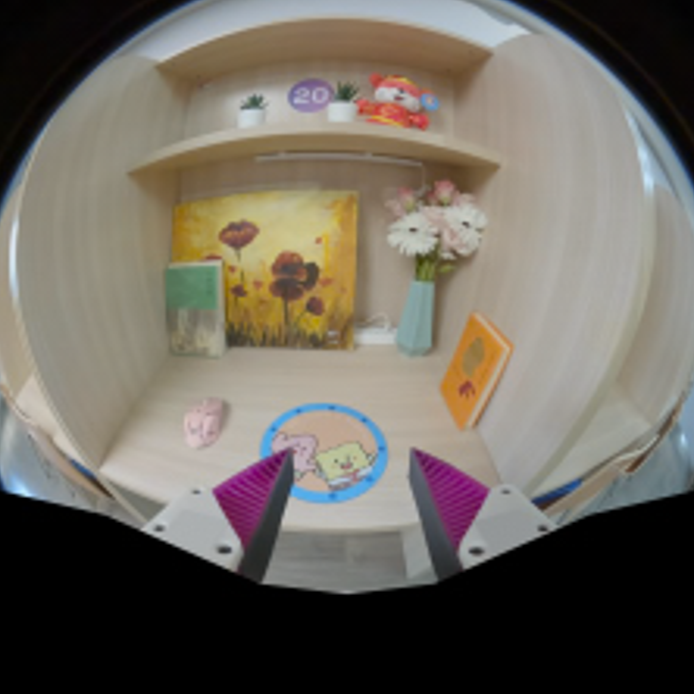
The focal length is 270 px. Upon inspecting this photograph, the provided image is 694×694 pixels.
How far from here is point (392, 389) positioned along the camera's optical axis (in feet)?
1.938

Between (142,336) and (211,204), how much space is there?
1.203ft

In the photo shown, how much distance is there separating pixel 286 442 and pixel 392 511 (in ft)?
0.705

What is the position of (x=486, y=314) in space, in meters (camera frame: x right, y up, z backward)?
(0.267, 0.063, -0.475)

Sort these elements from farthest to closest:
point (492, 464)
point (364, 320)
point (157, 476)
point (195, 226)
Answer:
point (364, 320) → point (195, 226) → point (492, 464) → point (157, 476)

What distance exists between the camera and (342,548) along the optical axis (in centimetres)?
89.3

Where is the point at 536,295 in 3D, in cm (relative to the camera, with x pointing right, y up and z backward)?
(27.7, 7.5, -32.5)

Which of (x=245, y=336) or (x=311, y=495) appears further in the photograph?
(x=245, y=336)

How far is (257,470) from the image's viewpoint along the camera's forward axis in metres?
0.119

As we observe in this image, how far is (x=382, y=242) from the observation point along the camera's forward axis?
0.671m

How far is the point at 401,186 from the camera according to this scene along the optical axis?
0.596 metres

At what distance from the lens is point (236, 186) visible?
22.59 inches

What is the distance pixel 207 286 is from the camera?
59.5cm

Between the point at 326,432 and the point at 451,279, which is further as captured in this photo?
the point at 451,279

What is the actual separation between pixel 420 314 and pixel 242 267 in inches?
17.62

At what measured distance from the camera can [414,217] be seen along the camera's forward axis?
20.80 inches

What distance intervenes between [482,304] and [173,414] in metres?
0.664

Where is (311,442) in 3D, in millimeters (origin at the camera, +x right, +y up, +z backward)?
(-63, -166, -454)

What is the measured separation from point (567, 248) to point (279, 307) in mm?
613

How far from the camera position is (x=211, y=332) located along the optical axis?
63.3 cm

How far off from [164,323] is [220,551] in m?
0.719

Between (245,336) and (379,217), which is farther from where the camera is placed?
(245,336)

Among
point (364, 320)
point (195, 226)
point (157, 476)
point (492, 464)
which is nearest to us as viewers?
point (157, 476)
